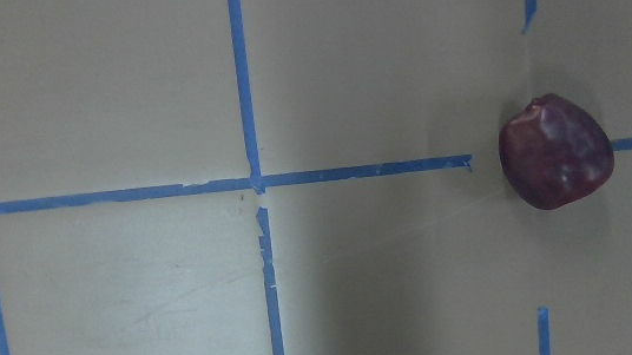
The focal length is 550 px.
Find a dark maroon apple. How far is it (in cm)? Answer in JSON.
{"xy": [557, 151], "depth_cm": 41.4}
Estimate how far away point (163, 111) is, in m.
0.455
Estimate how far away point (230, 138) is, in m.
0.460
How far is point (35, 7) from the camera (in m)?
0.441
